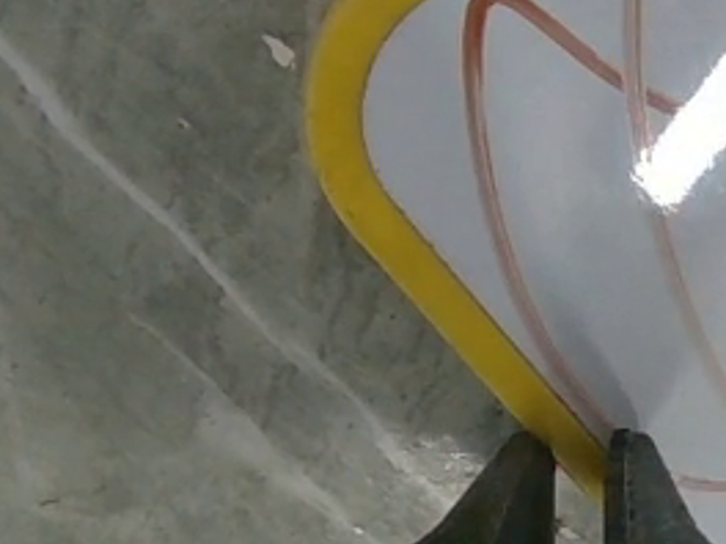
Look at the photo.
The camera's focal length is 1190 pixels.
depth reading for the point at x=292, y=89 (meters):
0.131
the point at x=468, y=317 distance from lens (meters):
0.140
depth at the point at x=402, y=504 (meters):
0.156
